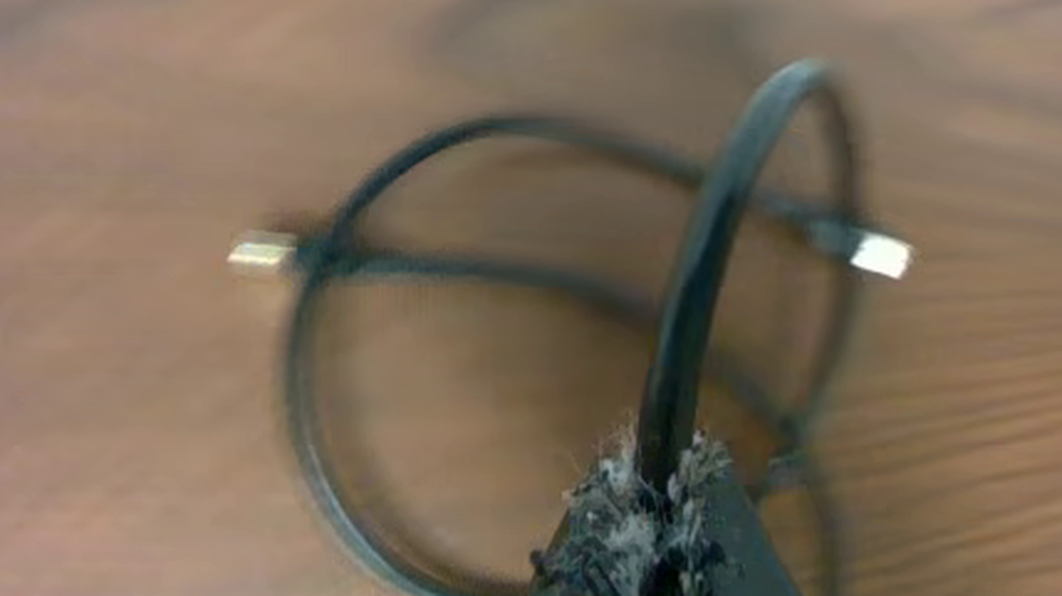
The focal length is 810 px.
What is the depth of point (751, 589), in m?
0.066
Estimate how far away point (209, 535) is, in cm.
20.2
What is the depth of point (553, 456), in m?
0.227
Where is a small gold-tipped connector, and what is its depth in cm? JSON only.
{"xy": [266, 248], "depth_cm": 22.8}
